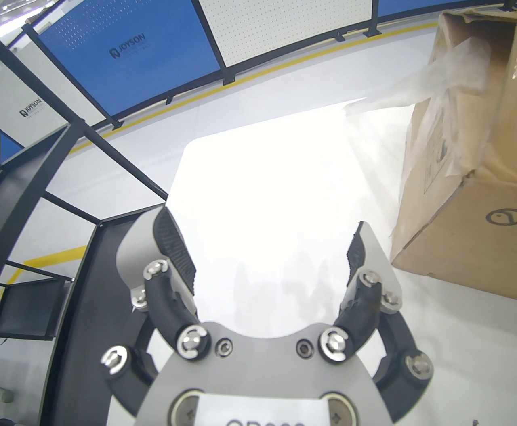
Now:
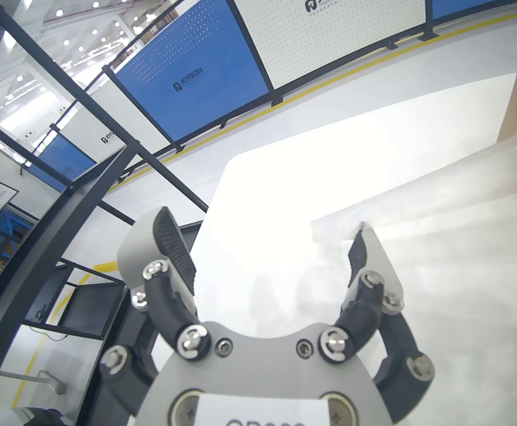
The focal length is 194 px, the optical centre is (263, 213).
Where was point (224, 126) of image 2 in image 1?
[170, 102]
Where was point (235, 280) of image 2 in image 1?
[204, 256]
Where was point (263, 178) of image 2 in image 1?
[223, 164]
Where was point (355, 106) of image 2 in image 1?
[305, 94]
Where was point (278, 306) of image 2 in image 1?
[243, 271]
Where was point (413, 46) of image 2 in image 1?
[359, 41]
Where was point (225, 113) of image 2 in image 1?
[172, 88]
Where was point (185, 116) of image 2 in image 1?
[125, 87]
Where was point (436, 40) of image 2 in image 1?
[379, 38]
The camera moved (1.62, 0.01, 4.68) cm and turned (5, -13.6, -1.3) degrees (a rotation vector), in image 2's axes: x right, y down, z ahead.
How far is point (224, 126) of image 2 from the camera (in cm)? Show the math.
In image 1: (170, 102)
Lens distortion: small
With the camera's turn undone = (170, 102) rotated by (-5, 13.6, 1.3) degrees = (226, 129)
Shift in y = 129 - 126 = 3 px, too small to triangulate
Depth ~ 240.9 cm
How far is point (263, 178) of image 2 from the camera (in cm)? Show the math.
In image 1: (223, 164)
Lens distortion: small
With the camera's turn undone = (223, 164) rotated by (-5, 13.6, 1.3) degrees = (271, 182)
Shift in x = 271 - 263 = 8 px, too small to triangulate
Depth ~ 36.9 cm
